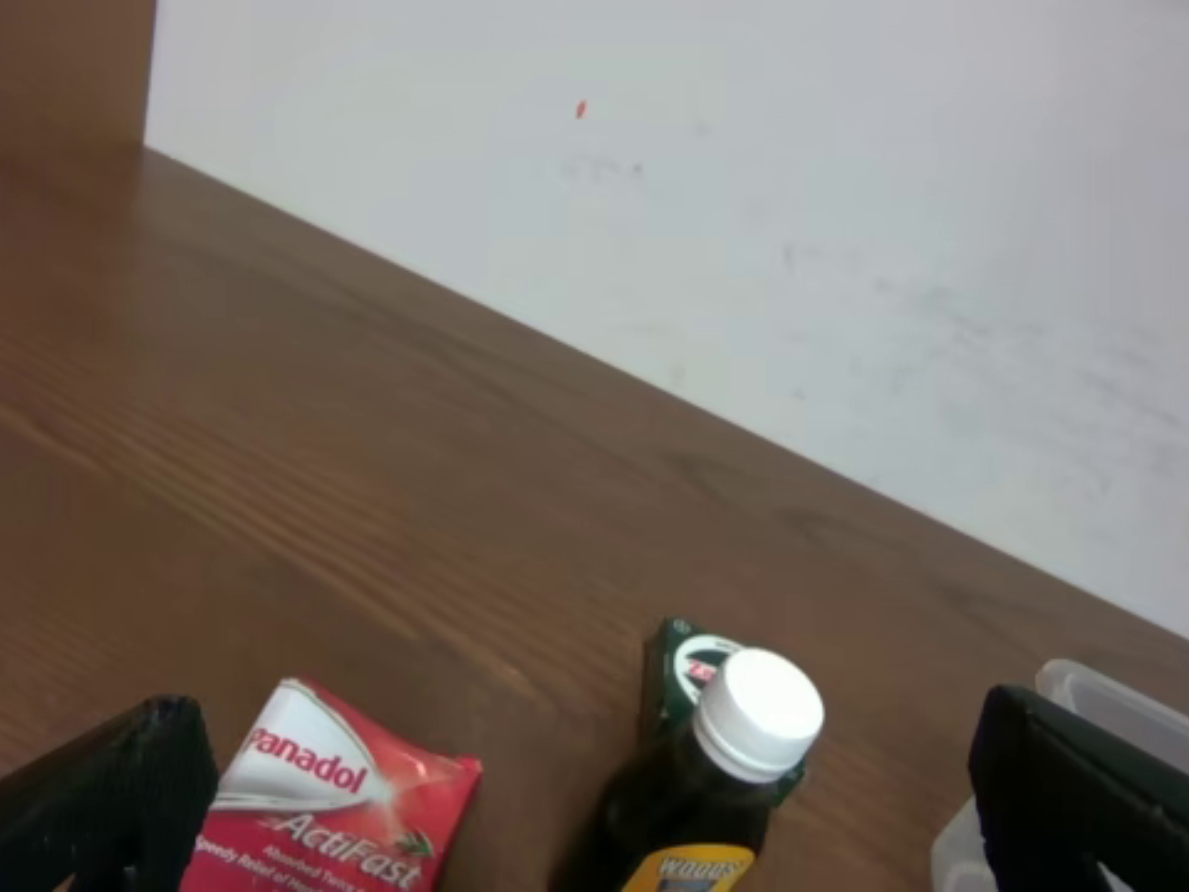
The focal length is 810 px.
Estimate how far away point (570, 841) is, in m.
0.280
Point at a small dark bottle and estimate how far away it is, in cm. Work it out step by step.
Position in the image: (670, 838)
Edge pixels: (637, 755), (763, 834)
Size in pixels = √((763 − 637)² + (834 − 755)²) = 149 px
Actual size ≈ 4.0 cm
Depth = focal length × actual size ÷ size in pixels = 810 × 4.0 ÷ 149 = 21.7 cm
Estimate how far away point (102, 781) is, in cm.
7.5
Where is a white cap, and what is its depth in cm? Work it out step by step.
Position in the image: (761, 714)
Edge pixels: (722, 769), (792, 664)
Size in pixels = √((792 − 722)² + (769 − 664)²) = 126 px
Actual size ≈ 3.4 cm
Depth = focal length × actual size ÷ size in pixels = 810 × 3.4 ÷ 126 = 21.9 cm
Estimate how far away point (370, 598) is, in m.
0.342
